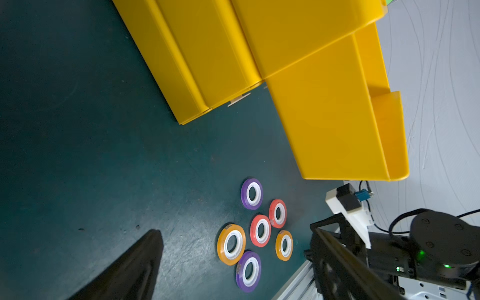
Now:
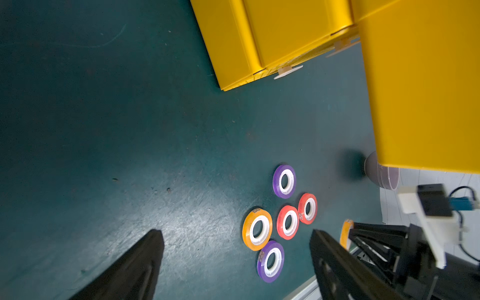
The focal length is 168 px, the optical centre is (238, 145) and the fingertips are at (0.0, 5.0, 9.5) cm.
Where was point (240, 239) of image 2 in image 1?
[216, 258]
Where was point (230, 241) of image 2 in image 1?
[206, 262]
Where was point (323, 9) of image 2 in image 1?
[240, 70]
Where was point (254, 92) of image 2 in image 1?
[212, 120]
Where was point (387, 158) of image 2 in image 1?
[306, 174]
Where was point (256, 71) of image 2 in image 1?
[204, 110]
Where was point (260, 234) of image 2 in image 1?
[234, 248]
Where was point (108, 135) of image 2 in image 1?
[69, 188]
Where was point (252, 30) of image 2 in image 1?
[195, 79]
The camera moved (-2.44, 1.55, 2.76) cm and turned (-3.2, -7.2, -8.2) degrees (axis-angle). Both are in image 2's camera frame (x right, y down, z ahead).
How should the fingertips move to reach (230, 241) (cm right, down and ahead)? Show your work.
Same point in image 1: (206, 262)
Lens distortion: small, but non-square pixels can throw off triangulation
Depth ≈ 22.1 cm
Right of the camera ≈ -1.1 cm
Down from the camera ≈ 11.9 cm
From the fingertips = (right, down, depth) - fingertips = (-1.1, 11.9, 22.1) - (0.0, 5.0, 9.5) = (-1.1, 6.9, 12.6) cm
Between the fingers? no
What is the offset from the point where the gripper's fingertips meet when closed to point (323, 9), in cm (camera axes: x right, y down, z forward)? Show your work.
Same point in image 1: (240, 70)
Lens distortion: small
With the camera's turn undone = (240, 70) rotated by (3.2, 7.2, 8.2) degrees = (273, 60)
Parallax in y = 60 - 9 = 51 px
Pixels from centre = 60 - 145 = -85 px
Depth = (focal length · move down - pixels from centre · move ahead) / parallax = (168 · 1.55 - (-85) · 2.76) / 51 = (260.4 - (-234.6)) / 51 = 495 / 51 = 9.7 cm
Right of the camera ≈ 5.0 cm
Down from the camera ≈ -7.4 cm
From the fingertips = (right, down, depth) - fingertips = (5.0, -7.4, 9.7) - (0.0, 5.0, 9.5) = (5.0, -12.4, 0.2) cm
Between the fingers? no
